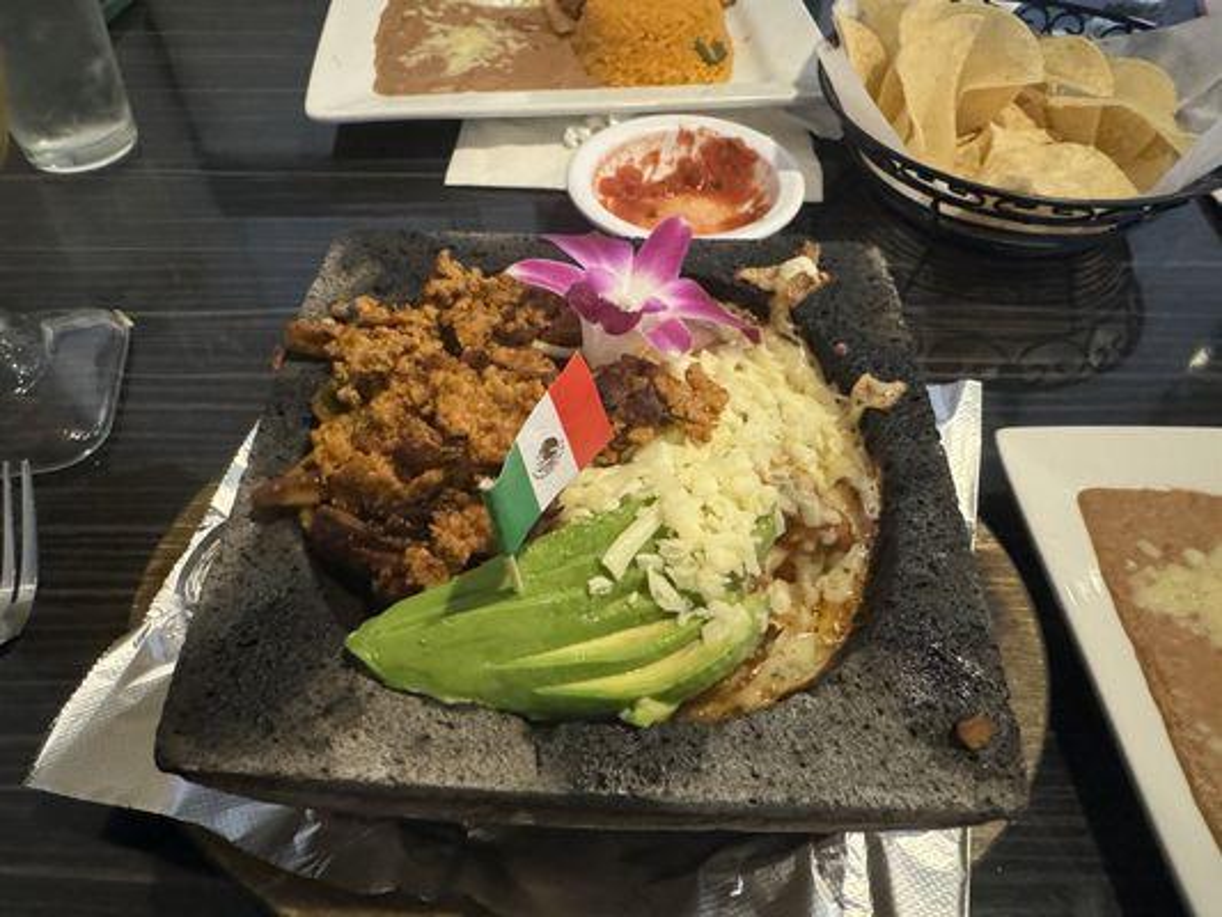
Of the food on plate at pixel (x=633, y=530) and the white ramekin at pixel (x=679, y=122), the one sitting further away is the white ramekin.
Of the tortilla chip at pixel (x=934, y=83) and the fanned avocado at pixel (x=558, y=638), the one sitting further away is the tortilla chip.
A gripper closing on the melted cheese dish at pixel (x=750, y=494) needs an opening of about 0.08 m.
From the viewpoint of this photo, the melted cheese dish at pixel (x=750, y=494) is 0.37 m away.
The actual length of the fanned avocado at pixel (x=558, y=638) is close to 0.10 m.
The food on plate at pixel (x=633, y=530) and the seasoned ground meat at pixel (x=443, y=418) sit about 0.06 m from each other.
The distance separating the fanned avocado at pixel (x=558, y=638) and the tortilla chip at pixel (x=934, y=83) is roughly 0.36 m.
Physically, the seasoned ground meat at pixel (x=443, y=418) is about 0.12 m in length.
